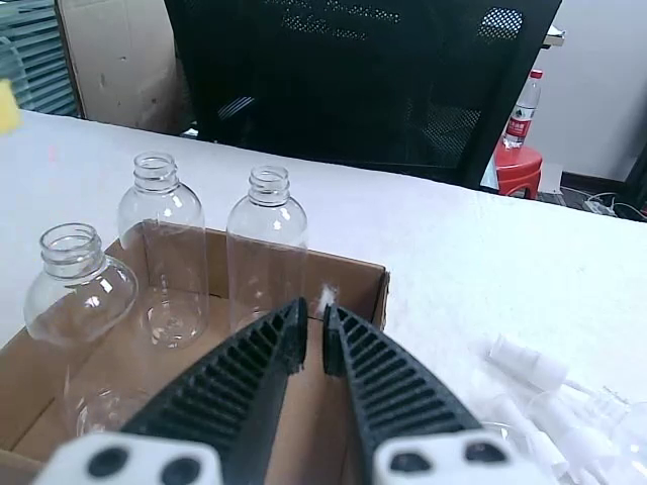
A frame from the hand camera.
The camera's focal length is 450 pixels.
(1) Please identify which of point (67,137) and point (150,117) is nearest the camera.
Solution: point (67,137)
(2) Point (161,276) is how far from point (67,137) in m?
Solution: 0.322
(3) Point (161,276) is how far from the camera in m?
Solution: 0.259
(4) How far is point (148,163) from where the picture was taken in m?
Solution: 0.221
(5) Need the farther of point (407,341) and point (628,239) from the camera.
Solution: point (628,239)
